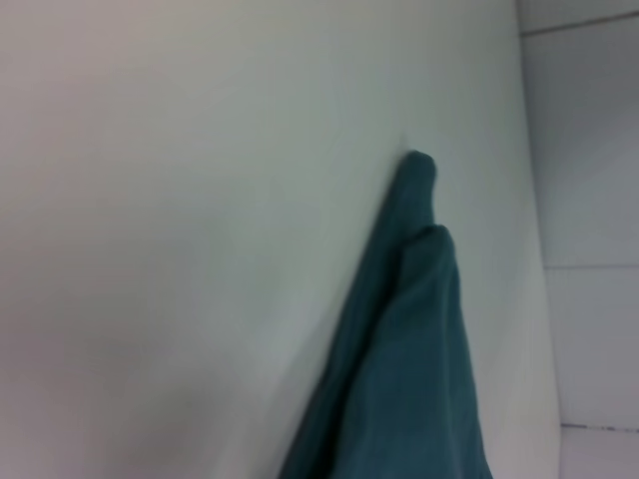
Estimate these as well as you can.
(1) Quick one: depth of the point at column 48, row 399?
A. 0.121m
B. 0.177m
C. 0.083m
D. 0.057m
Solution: A
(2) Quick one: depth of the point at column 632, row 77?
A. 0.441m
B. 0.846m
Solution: B
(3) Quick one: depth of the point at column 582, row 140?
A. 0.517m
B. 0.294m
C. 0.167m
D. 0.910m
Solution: D
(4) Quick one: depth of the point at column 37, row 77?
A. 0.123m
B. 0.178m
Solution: A
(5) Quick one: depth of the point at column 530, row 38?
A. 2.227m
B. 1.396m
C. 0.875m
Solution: C
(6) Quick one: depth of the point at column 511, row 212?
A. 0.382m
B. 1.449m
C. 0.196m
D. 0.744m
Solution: D
